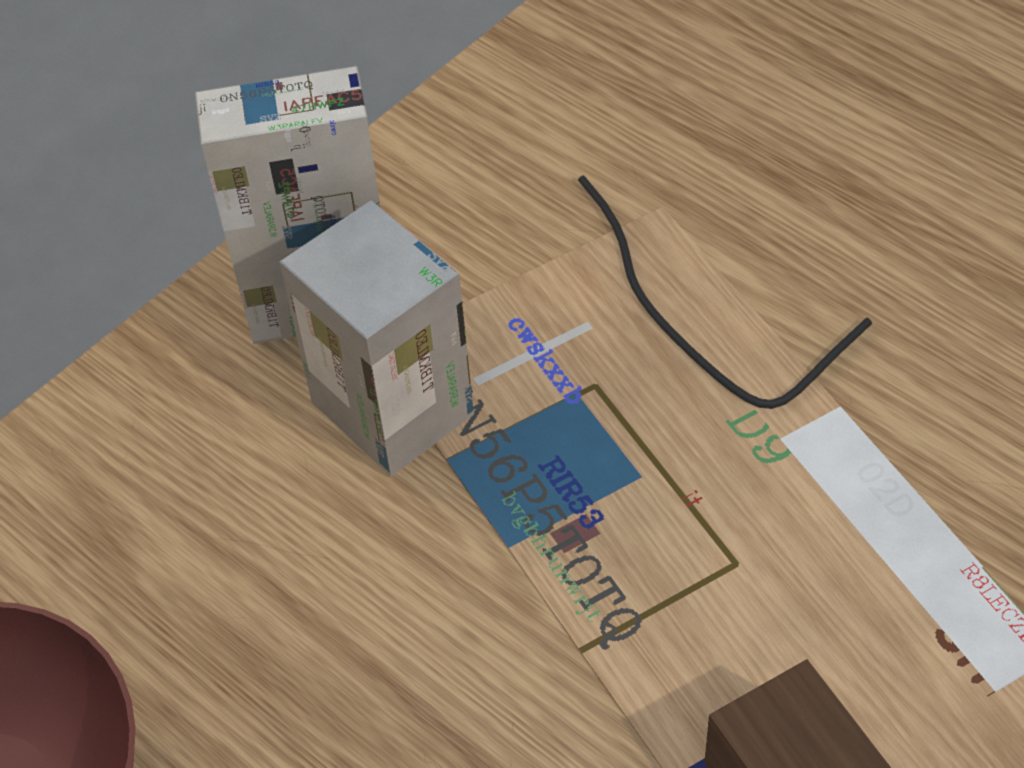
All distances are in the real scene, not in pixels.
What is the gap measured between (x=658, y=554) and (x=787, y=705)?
0.141 meters

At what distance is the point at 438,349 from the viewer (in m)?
0.955

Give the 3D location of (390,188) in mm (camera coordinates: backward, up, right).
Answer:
(-1139, 126, -78)

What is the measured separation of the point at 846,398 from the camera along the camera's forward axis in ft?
3.359

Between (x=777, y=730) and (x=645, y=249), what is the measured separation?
1.176 feet

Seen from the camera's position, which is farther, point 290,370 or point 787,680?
point 290,370

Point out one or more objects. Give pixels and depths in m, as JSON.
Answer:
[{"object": "box", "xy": [284, 176], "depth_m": 0.960}]

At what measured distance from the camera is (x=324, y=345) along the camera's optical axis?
95.8cm

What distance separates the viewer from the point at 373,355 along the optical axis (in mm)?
915

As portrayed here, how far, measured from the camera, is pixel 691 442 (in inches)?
39.68

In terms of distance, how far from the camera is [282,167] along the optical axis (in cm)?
95.5

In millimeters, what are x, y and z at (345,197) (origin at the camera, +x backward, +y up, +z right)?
(-982, 103, -92)

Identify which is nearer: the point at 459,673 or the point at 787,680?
the point at 787,680

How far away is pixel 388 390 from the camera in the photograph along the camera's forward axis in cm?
94.5

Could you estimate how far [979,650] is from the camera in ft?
3.023

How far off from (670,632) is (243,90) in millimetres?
368

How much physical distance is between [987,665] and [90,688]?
461 mm

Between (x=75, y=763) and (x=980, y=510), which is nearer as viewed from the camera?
(x=75, y=763)
